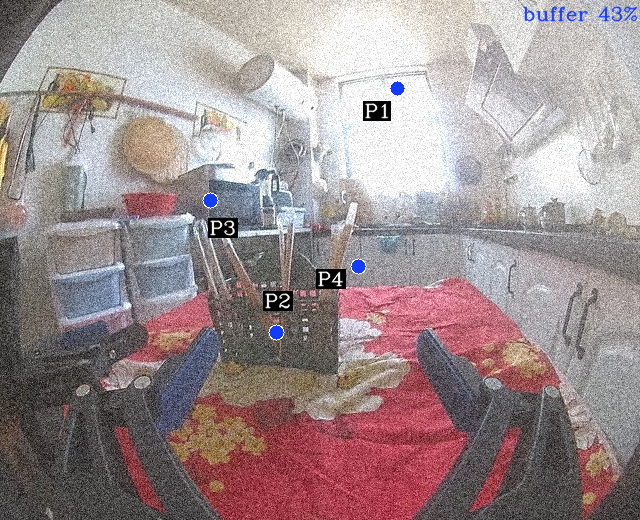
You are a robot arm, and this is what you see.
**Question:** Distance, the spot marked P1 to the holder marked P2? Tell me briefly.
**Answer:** Close to 10.1ft.

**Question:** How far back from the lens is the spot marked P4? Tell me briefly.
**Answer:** Depth: 6.7ft.

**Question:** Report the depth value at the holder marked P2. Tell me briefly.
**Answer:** Roughly 1.0ft.

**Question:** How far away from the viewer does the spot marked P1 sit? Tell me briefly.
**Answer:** 7.4ft or so.

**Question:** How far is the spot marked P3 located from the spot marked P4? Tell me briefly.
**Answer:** I get 4.3ft.

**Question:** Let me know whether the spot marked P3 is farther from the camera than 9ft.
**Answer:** no

